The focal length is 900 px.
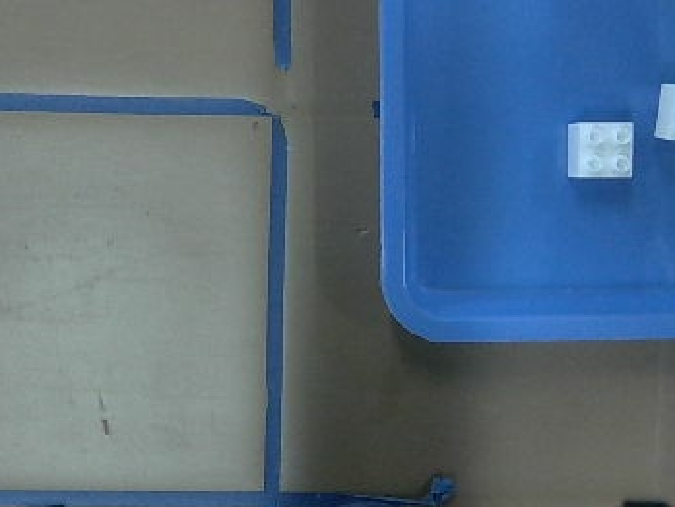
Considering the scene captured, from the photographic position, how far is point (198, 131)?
0.53m

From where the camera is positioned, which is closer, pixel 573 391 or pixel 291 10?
pixel 291 10

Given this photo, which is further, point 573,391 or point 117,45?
point 573,391

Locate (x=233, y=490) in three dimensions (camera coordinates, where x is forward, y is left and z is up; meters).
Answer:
(0.558, 0.064, -0.144)

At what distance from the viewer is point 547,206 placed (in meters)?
0.55

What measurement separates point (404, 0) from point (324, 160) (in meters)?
0.10

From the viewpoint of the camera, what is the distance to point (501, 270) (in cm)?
55.5

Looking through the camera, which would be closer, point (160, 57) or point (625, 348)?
point (160, 57)

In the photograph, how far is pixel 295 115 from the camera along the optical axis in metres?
0.53

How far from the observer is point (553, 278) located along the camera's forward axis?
559mm

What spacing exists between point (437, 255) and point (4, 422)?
0.28 metres

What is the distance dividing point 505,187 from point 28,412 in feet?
1.05

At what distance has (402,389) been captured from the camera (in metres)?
0.56

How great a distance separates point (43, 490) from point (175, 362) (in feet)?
0.37

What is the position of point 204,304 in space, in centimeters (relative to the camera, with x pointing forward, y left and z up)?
(54.3, 8.0, -3.0)

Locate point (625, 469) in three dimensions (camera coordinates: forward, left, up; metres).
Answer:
(0.576, -0.177, -0.132)

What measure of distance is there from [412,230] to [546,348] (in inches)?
4.33

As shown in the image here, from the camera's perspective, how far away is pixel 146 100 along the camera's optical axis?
52.6 centimetres

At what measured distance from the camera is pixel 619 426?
22.54 inches

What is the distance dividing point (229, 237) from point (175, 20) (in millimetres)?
134

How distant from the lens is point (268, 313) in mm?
547
